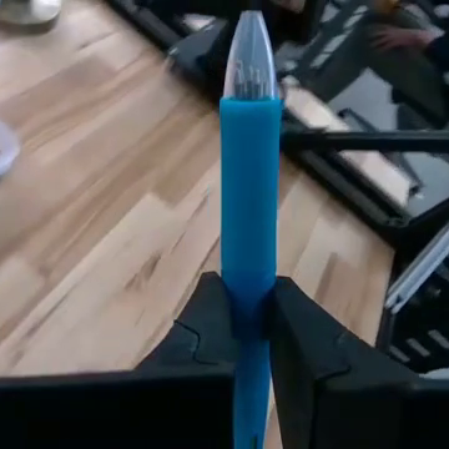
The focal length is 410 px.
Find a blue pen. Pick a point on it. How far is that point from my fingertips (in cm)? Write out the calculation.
Where the fingertips would meet: at (259, 298), depth ≈ 11.0 cm
Blue pen: at (251, 106), depth ≈ 8.0 cm
Forward = object depth − fingertip depth = 8.0 − 11.0 = -3.0 cm
Right of the fingertips ≈ -0.4 cm
Down from the fingertips ≈ -4.3 cm
Distance = √(forward² + right² + down²) = √((-3.0)² + (-0.4)² + (-4.3)²) = 5.3 cm
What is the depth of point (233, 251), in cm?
9.2
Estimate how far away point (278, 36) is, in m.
0.326
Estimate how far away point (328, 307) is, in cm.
47.9
